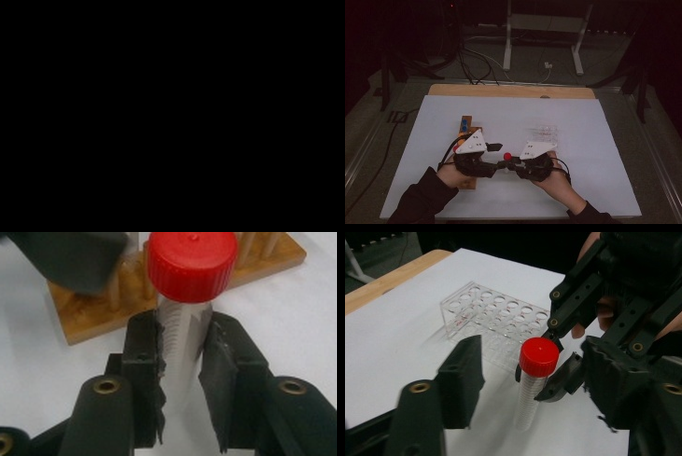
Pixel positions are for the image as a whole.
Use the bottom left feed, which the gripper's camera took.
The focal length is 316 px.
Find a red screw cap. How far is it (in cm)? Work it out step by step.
Position in the image: (190, 257)
Edge pixels: (146, 242), (230, 270)
Size in pixels = √((230 - 146)² + (270 - 242)²) = 89 px
Physical size ≈ 1.6 cm
Distance = focal length · physical size / size in pixels = 316 · 1.6 / 89 = 5.7 cm
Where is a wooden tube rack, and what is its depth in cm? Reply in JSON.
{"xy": [259, 263], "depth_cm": 29.2}
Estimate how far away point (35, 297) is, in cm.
28.5
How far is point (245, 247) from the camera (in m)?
0.266
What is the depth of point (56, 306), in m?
0.260
